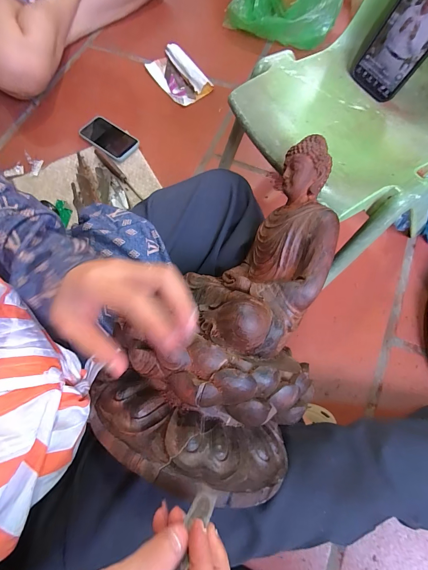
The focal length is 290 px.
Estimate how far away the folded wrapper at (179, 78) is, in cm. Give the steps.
Opposite edges: (166, 45), (209, 93)
Actual span: about 18.1 cm
Span in the image = sqrt((209 - 166)^2 + (93 - 45)^2) = 64 px
Depth = focal length * actual span / span in the image = 290 * 18.1 / 64 = 82.0 cm
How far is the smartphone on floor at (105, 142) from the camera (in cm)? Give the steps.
Opposite edges: (87, 123), (131, 154)
Actual span: about 13.6 cm
Span in the image = sqrt((131 - 87)^2 + (154 - 123)^2) = 54 px
Depth = focal length * actual span / span in the image = 290 * 13.6 / 54 = 73.0 cm
